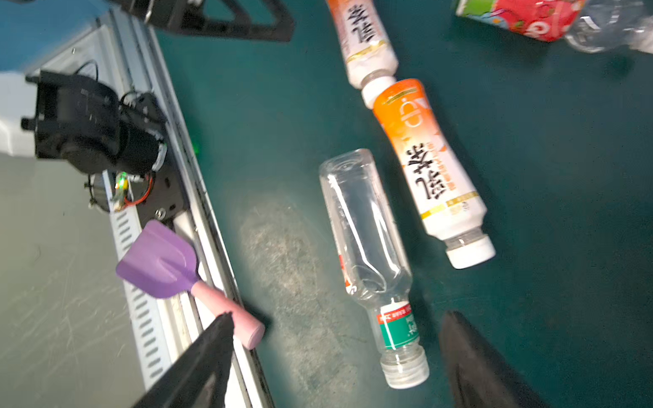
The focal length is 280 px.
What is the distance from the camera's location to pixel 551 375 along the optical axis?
27.6cm

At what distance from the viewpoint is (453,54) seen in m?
0.336

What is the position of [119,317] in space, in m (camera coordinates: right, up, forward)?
(-0.265, -0.133, 0.391)

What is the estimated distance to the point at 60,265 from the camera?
0.426 metres

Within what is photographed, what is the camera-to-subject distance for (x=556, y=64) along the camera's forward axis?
305 millimetres

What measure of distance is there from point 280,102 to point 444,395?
366 millimetres

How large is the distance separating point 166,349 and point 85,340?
0.123 meters

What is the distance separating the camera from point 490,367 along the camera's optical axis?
7.3cm

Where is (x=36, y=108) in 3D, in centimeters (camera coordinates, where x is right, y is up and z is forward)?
(-26.2, 8.2, 25.4)

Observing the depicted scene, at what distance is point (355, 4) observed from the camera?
12.59 inches

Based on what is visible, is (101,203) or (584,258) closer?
(584,258)

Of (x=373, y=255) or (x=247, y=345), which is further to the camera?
(x=247, y=345)

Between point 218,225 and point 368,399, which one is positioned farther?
point 218,225

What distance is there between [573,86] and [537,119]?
5.4 centimetres

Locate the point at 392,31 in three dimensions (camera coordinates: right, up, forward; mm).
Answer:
(90, 221, 360)

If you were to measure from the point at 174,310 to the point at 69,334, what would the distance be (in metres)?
0.158

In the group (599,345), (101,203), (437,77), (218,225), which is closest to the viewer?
(599,345)

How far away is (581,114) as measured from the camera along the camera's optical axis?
0.293m

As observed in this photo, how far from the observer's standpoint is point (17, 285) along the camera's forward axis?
0.438m

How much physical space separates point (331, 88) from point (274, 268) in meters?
0.231

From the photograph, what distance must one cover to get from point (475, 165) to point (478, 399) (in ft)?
0.915

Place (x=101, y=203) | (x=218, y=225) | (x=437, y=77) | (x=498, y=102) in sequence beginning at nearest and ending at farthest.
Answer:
(x=498, y=102) → (x=437, y=77) → (x=218, y=225) → (x=101, y=203)

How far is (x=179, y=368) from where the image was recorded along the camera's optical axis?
0.075 meters
